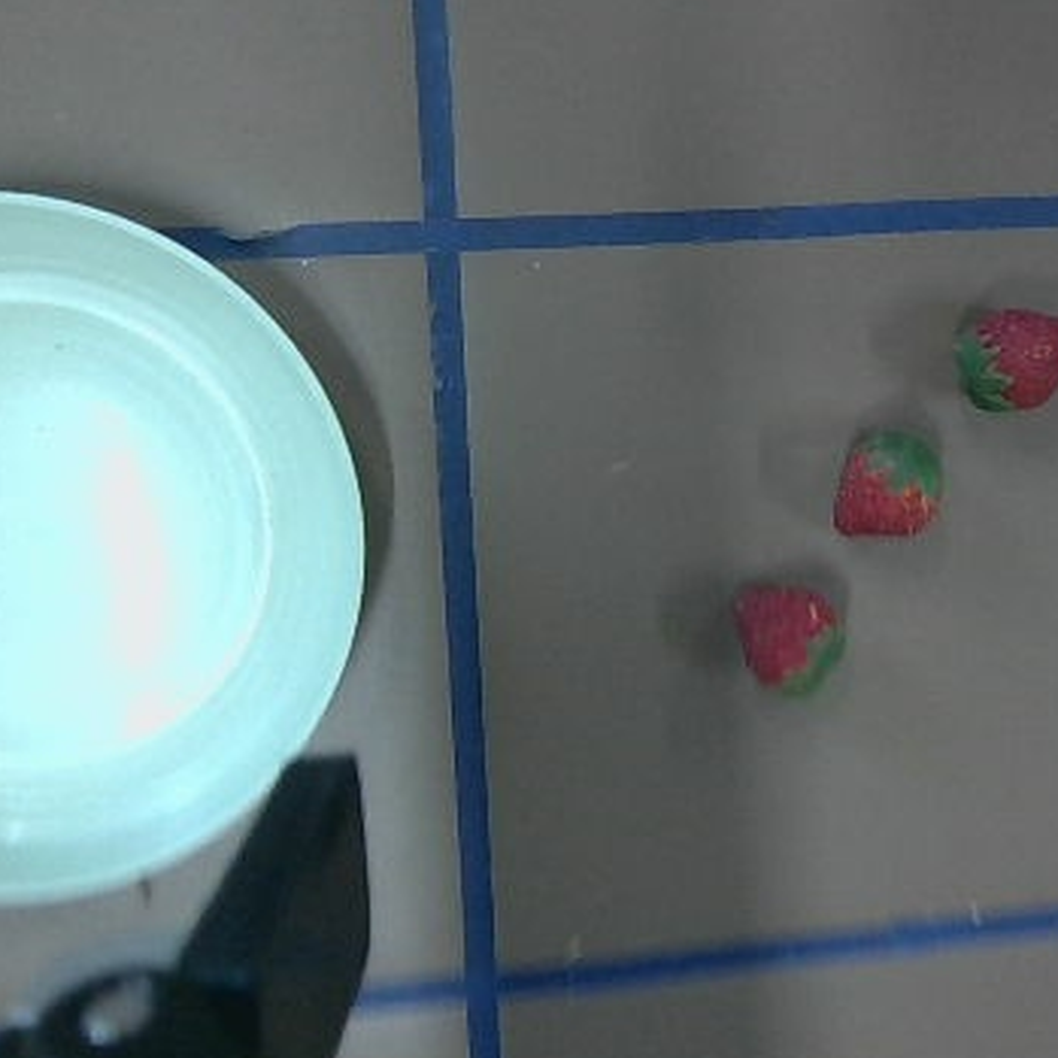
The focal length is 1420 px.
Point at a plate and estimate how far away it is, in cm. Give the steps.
Pixel: (31, 516)
Endpoints: (27, 195), (27, 898)
Apparent size = 898 − 195 = 703 px
Actual size ≈ 19.9 cm
Distance = focal length × actual size / apparent size = 1420 × 19.9 / 703 = 40.2 cm
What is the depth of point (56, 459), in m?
0.410
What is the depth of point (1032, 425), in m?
0.461
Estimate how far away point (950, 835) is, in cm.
47.8
